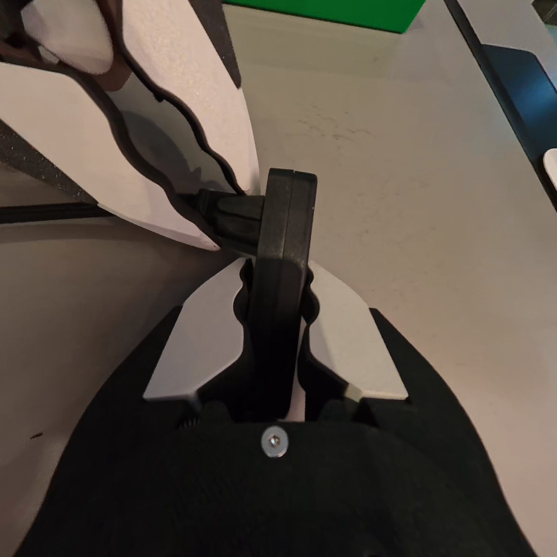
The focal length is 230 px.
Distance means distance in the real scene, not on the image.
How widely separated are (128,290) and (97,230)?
43 millimetres

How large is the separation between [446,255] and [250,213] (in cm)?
17.0

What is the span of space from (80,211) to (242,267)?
107 millimetres

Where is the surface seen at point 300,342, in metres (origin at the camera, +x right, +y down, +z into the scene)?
(0.014, 0.040, 0.146)

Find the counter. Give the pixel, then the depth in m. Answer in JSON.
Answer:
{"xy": [392, 150], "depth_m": 0.213}

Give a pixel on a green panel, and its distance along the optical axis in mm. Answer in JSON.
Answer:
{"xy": [325, 12], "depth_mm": 238}

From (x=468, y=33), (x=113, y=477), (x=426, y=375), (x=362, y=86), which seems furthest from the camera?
(x=468, y=33)

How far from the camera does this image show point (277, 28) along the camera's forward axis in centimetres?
22.8

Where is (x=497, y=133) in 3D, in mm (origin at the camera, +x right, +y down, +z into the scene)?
(236, -156, 252)

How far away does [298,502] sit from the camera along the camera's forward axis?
0.042 meters

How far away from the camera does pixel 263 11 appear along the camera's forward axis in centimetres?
23.1

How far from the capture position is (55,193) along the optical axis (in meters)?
0.143

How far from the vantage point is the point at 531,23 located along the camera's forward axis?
344 millimetres

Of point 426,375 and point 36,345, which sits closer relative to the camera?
point 426,375

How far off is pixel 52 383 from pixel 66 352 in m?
0.015

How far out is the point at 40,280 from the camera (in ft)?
0.423

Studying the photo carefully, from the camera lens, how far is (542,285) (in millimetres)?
203

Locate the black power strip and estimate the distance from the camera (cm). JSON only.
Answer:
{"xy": [283, 241], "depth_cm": 10.7}

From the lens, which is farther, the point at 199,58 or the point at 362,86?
the point at 362,86

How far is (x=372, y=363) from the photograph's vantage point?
72 millimetres
